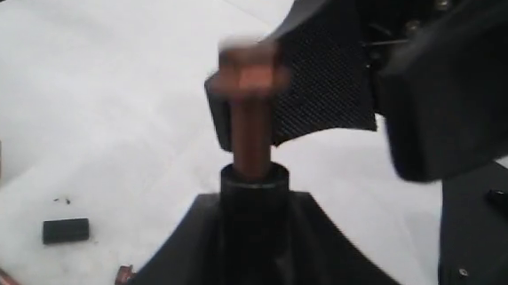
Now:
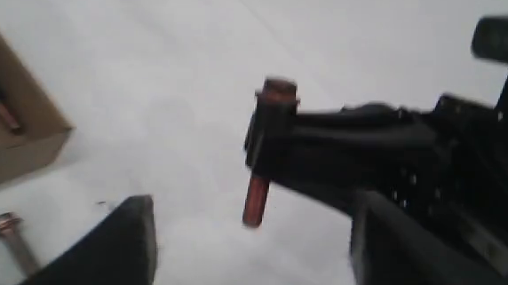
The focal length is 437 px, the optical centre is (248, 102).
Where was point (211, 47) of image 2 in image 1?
[143, 23]
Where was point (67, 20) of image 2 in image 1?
out of view
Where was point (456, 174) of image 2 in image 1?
moved
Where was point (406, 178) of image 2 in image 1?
moved
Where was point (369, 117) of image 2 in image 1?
moved
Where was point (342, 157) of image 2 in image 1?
moved
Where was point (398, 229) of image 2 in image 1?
on the gripper
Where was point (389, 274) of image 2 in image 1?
on the gripper
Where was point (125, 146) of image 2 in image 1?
[72, 143]
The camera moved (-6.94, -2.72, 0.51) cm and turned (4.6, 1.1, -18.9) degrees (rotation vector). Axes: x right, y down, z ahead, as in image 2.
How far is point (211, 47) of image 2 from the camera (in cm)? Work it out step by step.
In image 1: (143, 23)
Lens distortion: small
Without the rotation = (143, 23) rotated by (-4.6, -1.1, 18.9) degrees = (161, 27)
Disparity in x = 161 - 211 = -50 px
Pixels from centre = 161 - 248 = -87 px
Depth = (focal length * move right - pixels from centre * move ahead) / disparity = (437 * (-6.94) - (-87) * 0.51) / (-50) = (-3032.78 - (-44.37)) / (-50) = -2988.41 / (-50) = 59.8 cm
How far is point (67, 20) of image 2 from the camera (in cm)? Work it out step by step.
In image 1: out of view, so can't triangulate
Depth ≈ 46.8 cm
